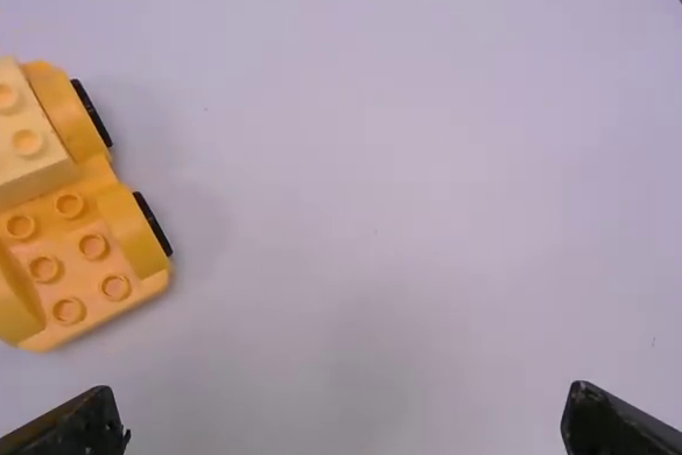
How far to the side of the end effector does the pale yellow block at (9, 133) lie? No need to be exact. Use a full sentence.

The sideways correction needed to align the end effector with the pale yellow block at (9, 133) is 4 in to the left.

